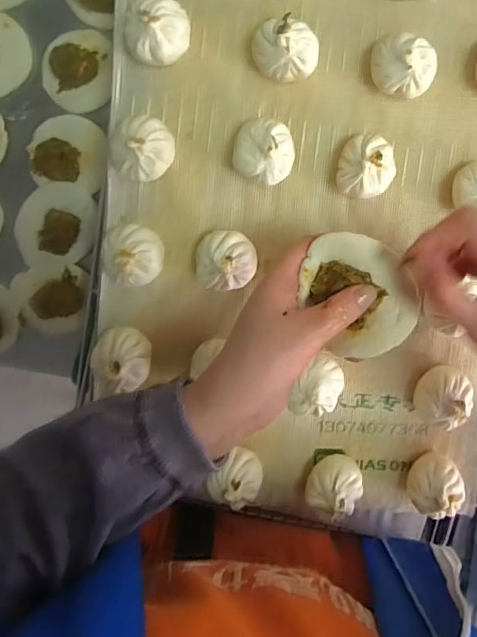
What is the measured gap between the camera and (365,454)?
1.677 feet

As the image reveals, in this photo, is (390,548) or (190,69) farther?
(390,548)

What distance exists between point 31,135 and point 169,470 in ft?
1.332

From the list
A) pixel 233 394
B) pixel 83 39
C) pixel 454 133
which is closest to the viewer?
pixel 233 394

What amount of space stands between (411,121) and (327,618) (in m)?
0.382

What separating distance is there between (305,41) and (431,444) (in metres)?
0.401

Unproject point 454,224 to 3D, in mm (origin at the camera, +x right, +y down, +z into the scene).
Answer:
(136, -59, 281)

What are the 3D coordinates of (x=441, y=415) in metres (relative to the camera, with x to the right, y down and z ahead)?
(0.188, 0.084, 0.444)

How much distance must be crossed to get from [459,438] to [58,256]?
1.493ft

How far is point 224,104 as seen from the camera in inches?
16.33

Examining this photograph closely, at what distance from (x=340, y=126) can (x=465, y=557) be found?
0.494 meters

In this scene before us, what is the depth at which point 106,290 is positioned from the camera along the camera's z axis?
480mm

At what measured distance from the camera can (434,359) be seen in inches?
18.57

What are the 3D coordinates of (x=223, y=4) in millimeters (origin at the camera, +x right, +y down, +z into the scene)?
(-14, -276, 384)

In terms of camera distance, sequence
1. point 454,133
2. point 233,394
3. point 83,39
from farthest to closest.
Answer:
point 83,39 > point 454,133 > point 233,394

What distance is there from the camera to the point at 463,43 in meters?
0.370

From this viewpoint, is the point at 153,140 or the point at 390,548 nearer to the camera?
the point at 153,140

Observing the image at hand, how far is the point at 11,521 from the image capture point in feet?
1.085

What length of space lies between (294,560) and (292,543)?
0.029 metres

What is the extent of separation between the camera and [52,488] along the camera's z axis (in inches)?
13.02

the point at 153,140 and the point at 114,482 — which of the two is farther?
the point at 153,140

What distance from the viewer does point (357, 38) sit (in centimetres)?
38.1

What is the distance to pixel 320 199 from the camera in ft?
1.420
